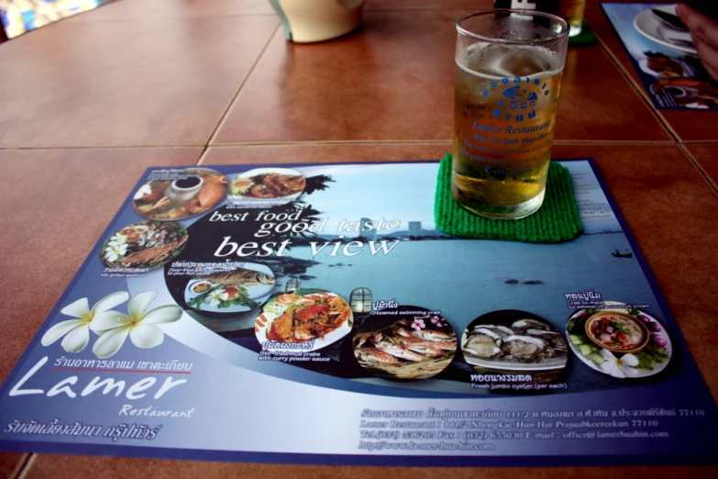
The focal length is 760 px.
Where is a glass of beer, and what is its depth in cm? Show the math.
Position in the image: (505, 109)
Edges: (494, 217), (516, 10)
Size in pixels = √((516 − 494)² + (217 − 10)²) = 208 px
Physical size ≈ 13.2 cm
Depth = focal length × physical size ÷ size in pixels = 760 × 13.2 ÷ 208 = 48.2 cm
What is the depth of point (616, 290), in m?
0.46
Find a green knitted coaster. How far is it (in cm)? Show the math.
Position in the image: (513, 230)
Edges: (434, 210), (579, 217)
Size in pixels = √((579 − 434)² + (217 − 210)²) = 145 px
Physical size ≈ 9.8 cm
Depth = focal length × physical size ÷ size in pixels = 760 × 9.8 ÷ 145 = 51.4 cm
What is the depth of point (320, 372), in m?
0.42
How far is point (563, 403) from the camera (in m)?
0.39
